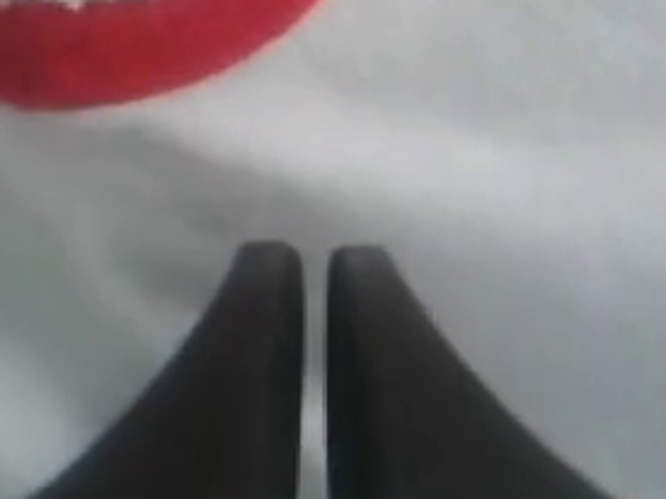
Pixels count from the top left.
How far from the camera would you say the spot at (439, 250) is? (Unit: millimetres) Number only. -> 152
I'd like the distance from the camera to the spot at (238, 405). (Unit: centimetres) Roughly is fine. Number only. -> 9
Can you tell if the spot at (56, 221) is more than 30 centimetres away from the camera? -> no
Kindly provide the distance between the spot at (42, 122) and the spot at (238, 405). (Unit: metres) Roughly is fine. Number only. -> 0.06
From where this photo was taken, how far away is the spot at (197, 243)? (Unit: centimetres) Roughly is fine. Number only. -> 14
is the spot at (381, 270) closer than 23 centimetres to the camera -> yes
